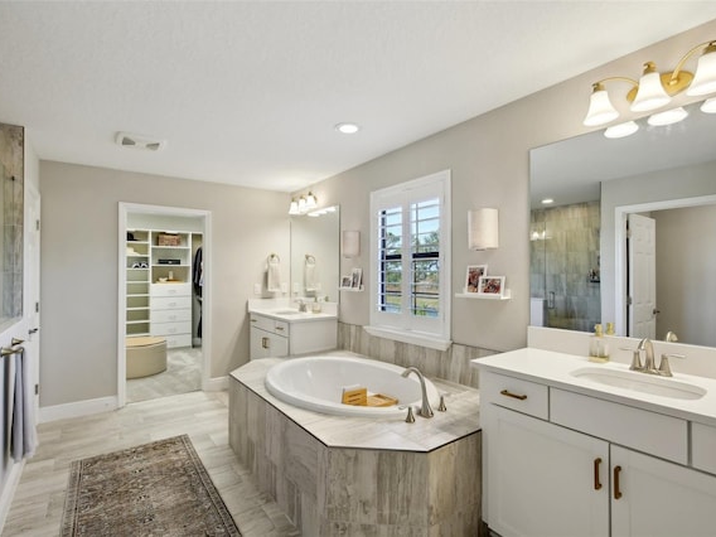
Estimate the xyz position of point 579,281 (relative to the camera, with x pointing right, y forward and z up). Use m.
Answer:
(1.19, 2.10, -0.07)

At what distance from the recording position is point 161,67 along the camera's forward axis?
2.03m

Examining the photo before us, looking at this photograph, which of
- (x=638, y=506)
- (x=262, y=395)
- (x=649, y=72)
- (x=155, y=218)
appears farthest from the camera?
(x=155, y=218)

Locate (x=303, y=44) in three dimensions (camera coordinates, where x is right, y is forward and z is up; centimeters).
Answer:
(-25, 181, 102)

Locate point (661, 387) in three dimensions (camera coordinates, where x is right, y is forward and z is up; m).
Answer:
(1.29, 1.66, -0.51)

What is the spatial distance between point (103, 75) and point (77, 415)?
3179 mm

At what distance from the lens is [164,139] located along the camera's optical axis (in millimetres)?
3110

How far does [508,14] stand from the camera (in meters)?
1.58

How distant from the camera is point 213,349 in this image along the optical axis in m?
4.51

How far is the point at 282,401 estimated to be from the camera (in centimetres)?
241

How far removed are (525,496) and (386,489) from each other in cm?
61

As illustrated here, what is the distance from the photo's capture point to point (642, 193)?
6.11 ft

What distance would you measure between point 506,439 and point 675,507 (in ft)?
2.11

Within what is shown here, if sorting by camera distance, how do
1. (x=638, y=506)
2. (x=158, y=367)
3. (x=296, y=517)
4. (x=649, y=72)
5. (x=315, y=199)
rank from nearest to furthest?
(x=638, y=506) → (x=649, y=72) → (x=296, y=517) → (x=315, y=199) → (x=158, y=367)

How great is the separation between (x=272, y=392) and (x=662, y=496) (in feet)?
6.52

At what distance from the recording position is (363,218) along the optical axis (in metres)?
3.74

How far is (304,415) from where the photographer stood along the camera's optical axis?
7.16ft

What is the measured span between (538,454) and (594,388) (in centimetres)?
41

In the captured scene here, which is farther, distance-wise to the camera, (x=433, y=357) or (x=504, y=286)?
(x=433, y=357)

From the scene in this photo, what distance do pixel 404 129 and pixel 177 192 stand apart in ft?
8.99

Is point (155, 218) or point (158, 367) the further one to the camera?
point (155, 218)

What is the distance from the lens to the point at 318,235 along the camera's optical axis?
4478 mm

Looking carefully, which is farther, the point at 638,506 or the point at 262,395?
the point at 262,395
